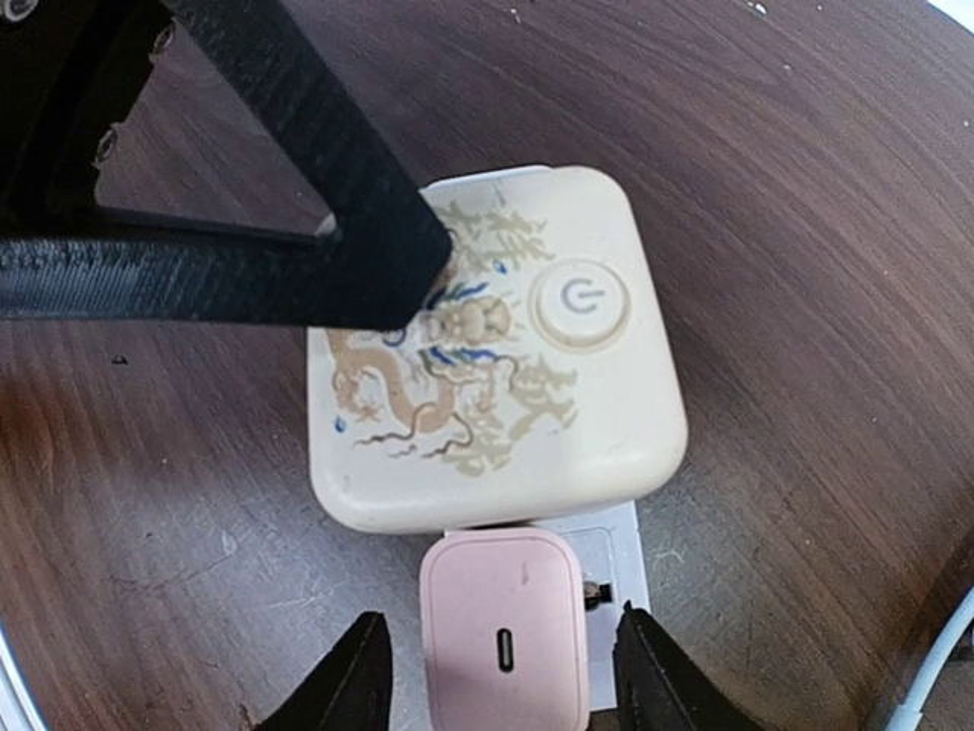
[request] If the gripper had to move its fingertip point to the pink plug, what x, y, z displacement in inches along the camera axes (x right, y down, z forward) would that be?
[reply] [0.0, -0.4, -0.4]
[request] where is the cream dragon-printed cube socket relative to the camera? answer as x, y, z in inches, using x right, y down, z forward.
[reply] [0.0, 0.0, 2.8]
